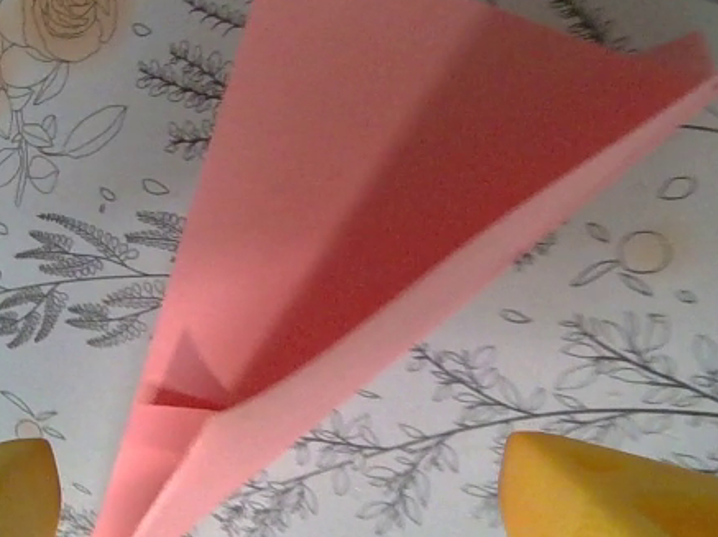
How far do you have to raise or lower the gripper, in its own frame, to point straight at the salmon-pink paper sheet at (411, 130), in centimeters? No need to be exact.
3 centimeters up

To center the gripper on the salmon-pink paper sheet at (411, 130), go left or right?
right

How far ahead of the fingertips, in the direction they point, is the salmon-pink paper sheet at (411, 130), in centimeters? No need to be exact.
around 6 centimeters

